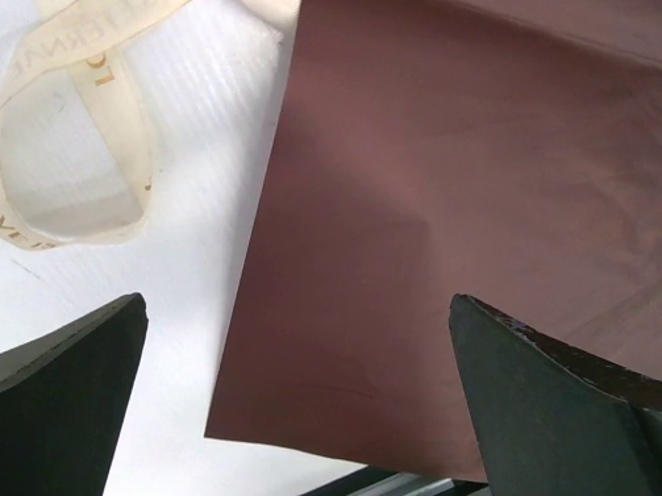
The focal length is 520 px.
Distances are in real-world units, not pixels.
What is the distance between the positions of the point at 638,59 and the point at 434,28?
0.111 meters

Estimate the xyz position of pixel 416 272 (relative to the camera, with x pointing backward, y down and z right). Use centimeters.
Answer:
(-29.2, 1.4, 4.7)

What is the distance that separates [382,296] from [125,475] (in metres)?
0.191

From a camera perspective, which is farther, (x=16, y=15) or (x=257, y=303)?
(x=257, y=303)

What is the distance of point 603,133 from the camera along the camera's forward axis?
0.281m

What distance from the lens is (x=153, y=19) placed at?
8.69 inches

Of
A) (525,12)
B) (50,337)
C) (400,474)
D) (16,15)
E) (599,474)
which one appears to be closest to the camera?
(599,474)

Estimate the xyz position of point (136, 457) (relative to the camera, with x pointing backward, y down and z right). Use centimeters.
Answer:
(-30.5, 12.7, -11.8)

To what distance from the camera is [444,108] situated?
0.853ft

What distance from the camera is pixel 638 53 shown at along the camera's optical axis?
0.879ft

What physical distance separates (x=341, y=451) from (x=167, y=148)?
216 millimetres

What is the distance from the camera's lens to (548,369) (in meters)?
0.093

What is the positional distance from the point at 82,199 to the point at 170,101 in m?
0.064

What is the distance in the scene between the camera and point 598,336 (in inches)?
13.08

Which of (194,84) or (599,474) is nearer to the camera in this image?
(599,474)

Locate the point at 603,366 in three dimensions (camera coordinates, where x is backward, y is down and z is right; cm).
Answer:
(-9.6, 2.1, 4.9)

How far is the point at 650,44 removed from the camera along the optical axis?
267mm

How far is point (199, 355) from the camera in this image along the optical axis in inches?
11.32

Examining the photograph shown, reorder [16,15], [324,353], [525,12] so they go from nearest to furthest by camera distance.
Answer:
[16,15] < [525,12] < [324,353]

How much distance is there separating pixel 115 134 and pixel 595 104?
0.796 feet

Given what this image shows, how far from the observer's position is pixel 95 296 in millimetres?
263

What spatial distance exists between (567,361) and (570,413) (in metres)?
0.013

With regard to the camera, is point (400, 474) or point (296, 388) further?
point (400, 474)
